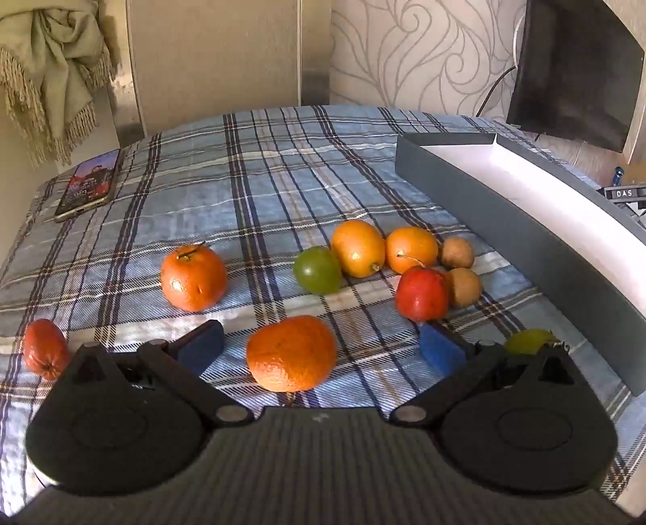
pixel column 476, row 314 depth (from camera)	0.162 m
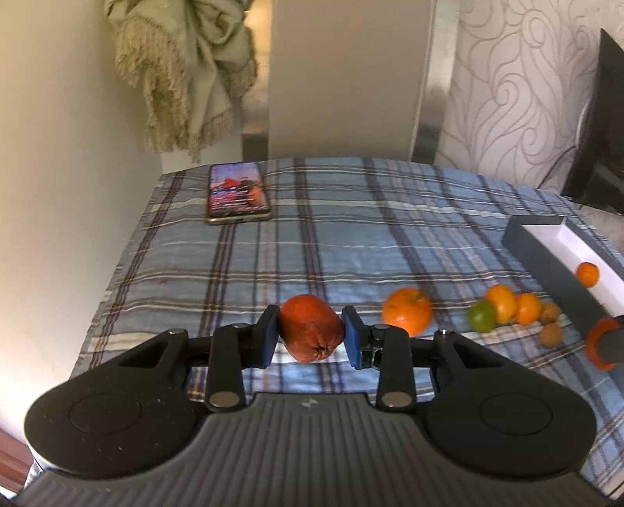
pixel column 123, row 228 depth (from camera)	0.403 m
